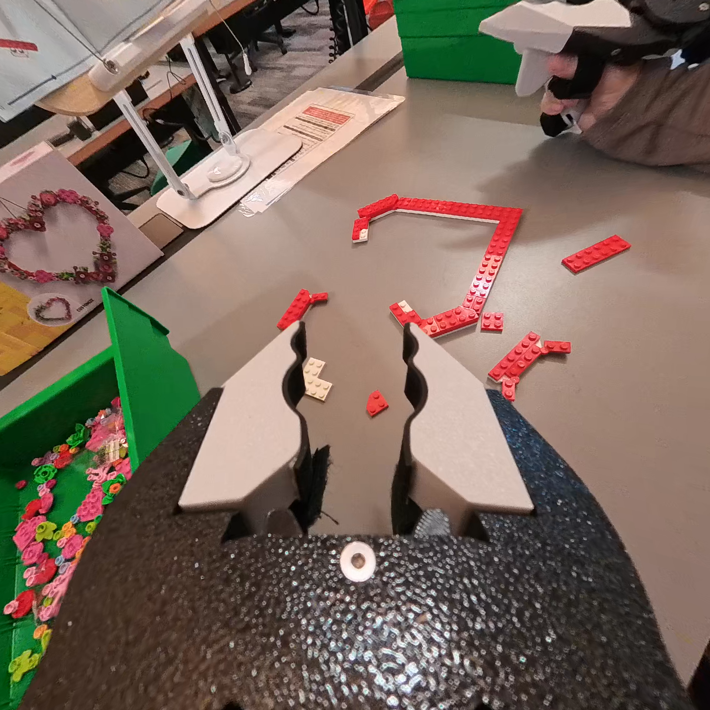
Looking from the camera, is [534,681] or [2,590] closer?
[534,681]

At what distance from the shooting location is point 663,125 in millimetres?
257

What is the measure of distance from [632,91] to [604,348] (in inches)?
9.13

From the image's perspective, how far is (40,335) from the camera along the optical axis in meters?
0.365

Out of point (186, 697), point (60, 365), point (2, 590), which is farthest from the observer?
point (60, 365)

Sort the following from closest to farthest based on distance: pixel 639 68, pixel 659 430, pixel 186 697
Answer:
pixel 186 697, pixel 659 430, pixel 639 68

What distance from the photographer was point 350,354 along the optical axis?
26.4 cm

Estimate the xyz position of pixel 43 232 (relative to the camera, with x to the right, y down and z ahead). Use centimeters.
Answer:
(-33.7, -13.3, 32.2)

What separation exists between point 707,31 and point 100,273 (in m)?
0.616

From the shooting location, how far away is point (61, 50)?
0.907 ft

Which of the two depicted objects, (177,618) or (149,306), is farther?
(149,306)

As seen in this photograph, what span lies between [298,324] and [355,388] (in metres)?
0.126

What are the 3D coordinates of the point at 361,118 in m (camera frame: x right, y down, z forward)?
(0.010, -0.362, 0.457)

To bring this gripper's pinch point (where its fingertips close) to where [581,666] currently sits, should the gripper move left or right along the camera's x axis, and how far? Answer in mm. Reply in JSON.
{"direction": "right", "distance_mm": 30}

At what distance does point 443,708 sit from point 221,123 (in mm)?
652

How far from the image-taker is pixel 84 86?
292 millimetres

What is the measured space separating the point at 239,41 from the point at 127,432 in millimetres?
1922

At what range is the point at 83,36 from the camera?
11.39 inches

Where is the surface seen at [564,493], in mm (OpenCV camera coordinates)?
(45, 30, 64)

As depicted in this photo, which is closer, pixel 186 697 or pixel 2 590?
pixel 186 697

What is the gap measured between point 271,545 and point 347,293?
26.5 cm

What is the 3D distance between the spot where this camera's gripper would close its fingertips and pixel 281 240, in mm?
264

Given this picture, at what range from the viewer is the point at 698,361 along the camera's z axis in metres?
0.194

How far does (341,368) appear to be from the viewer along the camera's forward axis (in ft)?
0.850

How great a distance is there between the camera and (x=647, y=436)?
0.182 metres

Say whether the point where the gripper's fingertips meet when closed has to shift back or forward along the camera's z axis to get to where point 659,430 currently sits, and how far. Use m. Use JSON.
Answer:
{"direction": "forward", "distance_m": 0.030}

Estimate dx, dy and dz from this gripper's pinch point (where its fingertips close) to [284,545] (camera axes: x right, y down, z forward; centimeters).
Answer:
(-1.2, 4.8, -10.1)
